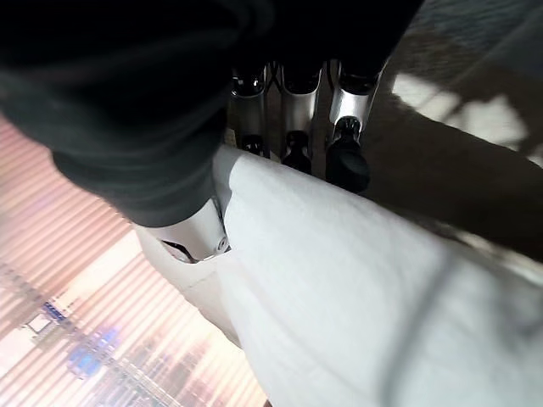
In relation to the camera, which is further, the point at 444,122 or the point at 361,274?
the point at 444,122

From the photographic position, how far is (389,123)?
155mm

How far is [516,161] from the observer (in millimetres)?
135

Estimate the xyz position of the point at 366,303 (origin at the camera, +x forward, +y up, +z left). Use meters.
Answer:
(0.084, -0.027, -0.033)

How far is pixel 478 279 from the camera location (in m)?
0.077

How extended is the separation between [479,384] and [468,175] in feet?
0.376

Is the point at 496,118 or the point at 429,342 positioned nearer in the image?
the point at 429,342

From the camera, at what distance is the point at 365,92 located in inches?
4.27

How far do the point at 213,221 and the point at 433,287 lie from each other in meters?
0.069

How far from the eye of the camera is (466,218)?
0.155 meters

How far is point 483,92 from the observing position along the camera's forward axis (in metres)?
0.136

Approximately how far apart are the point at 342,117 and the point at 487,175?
0.298 ft

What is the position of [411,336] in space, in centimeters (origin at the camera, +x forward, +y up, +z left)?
(8.0, -3.6, -4.5)

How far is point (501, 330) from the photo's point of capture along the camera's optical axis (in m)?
0.072

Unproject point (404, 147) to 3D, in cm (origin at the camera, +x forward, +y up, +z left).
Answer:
(15.6, 4.0, -8.4)

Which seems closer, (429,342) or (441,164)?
(429,342)

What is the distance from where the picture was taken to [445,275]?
0.079 m

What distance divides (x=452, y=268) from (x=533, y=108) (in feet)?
0.372

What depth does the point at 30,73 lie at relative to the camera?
4.1cm

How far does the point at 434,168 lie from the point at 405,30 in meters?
0.099

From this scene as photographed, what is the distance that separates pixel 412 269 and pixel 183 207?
7.0 cm
